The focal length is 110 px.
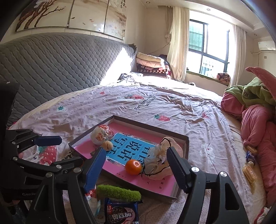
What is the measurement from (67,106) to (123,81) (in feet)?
2.028

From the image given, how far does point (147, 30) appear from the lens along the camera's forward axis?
81.21 inches

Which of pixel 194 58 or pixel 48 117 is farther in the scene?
pixel 194 58

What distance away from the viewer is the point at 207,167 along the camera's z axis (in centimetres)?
23.4

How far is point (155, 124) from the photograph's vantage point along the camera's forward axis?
43.9 centimetres

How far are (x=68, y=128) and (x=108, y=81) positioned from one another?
951mm

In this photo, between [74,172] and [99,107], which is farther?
[99,107]

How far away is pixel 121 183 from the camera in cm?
18.8

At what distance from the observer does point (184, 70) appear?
218.6 cm

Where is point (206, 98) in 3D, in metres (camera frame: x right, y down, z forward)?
(0.635, -0.201, 0.801)

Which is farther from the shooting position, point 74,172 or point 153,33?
point 153,33

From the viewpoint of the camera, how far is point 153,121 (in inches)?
17.86

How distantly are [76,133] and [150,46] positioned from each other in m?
2.822

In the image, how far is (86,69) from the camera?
83.4 centimetres

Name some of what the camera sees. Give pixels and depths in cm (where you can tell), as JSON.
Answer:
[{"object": "fuzzy green knitted roll", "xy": [119, 192], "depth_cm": 13.5}, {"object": "dark blue biscuit packet", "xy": [121, 213]}]

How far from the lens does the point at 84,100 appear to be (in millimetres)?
591

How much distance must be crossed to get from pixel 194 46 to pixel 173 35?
1068mm

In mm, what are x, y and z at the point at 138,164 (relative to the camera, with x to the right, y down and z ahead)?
(3, 98, 220)
